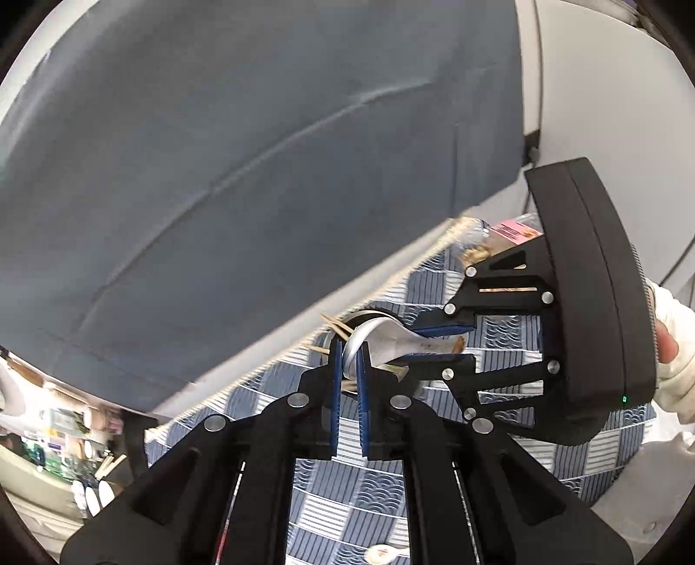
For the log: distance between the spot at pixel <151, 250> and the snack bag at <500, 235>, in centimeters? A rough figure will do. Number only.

53

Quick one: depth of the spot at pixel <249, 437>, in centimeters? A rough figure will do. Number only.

7

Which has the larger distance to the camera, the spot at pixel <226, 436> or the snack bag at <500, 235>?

snack bag at <500, 235>

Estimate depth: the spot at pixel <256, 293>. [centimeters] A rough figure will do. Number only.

42

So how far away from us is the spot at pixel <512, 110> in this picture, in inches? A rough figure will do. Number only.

15

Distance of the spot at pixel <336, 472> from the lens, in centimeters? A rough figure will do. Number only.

35

